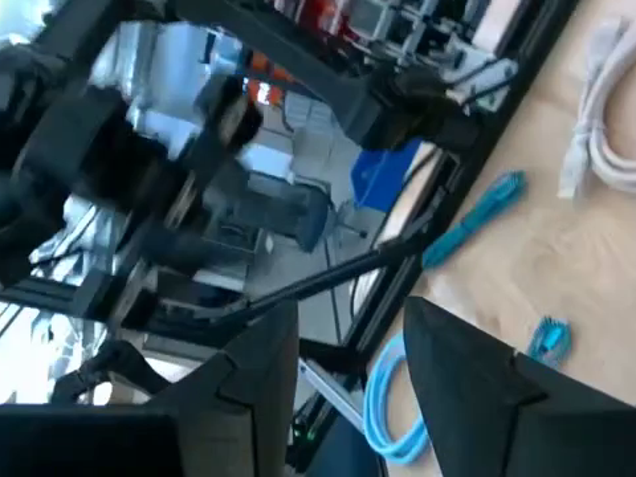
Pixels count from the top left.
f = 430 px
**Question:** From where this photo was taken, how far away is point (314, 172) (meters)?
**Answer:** about 3.559 m

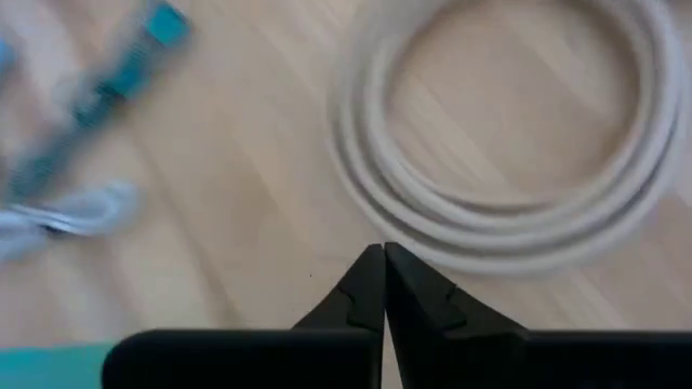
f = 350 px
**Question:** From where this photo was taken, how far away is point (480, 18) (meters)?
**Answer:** about 0.162 m

